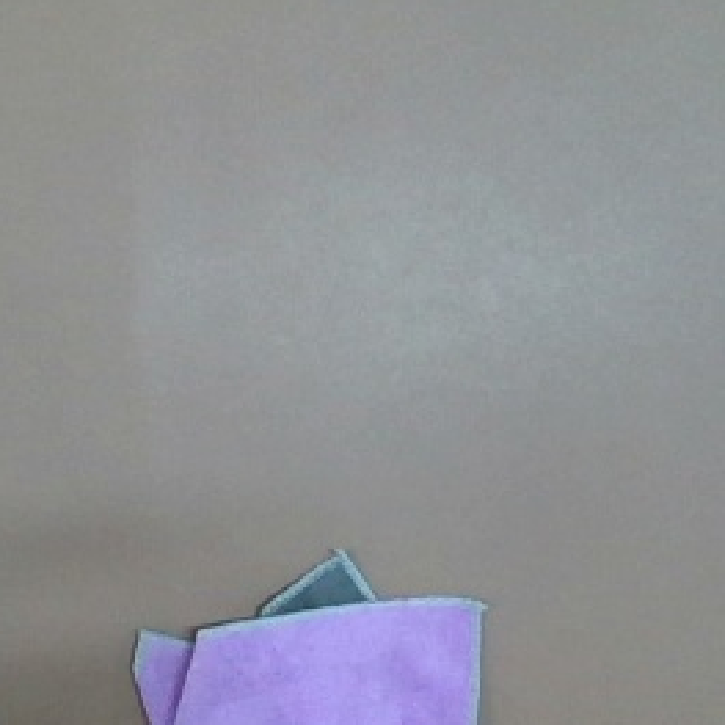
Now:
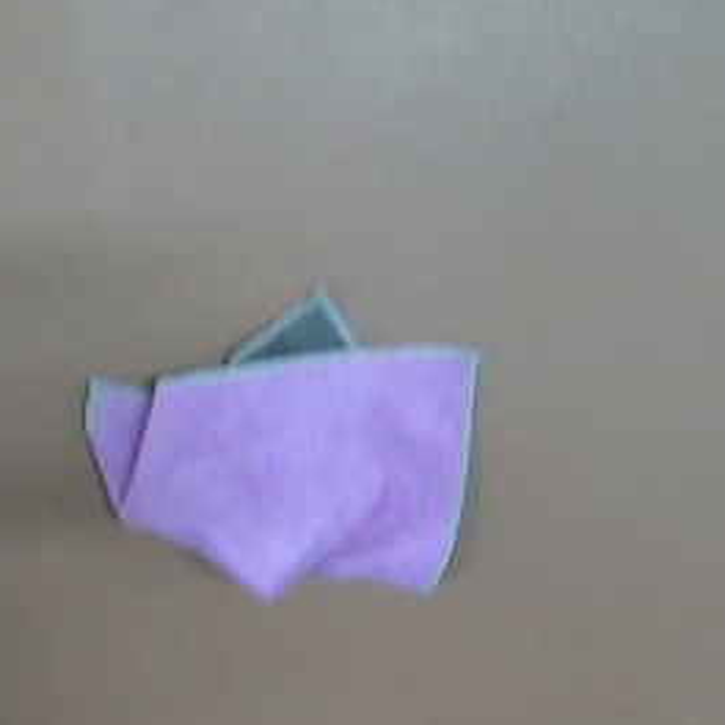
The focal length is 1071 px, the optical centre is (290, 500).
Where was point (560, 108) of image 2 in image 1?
[540, 394]
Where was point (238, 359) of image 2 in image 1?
[269, 611]
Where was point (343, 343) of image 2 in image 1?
[362, 596]
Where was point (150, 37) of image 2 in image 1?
[194, 346]
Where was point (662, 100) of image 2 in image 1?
[626, 385]
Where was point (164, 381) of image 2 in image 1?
[203, 632]
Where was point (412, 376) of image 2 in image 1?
[424, 623]
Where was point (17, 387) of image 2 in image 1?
[75, 638]
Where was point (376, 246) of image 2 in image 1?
[388, 511]
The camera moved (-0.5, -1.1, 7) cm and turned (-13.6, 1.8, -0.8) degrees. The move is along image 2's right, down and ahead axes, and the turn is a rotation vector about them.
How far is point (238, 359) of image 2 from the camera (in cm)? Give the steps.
Same point in image 1: (269, 611)
Lens distortion: small
Without the rotation = (269, 611) rotated by (13.6, -1.8, 0.8) degrees = (235, 355)
Shift in y = 355 - 359 = -4 px, too small to triangulate
Estimated depth ≈ 54.3 cm
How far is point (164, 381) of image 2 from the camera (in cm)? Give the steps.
Same point in image 1: (203, 632)
Lens distortion: small
Without the rotation = (203, 632) rotated by (13.6, -1.8, 0.8) degrees = (169, 375)
Shift in y = 375 - 381 = -6 px, too small to triangulate
Estimated depth ≈ 53.3 cm
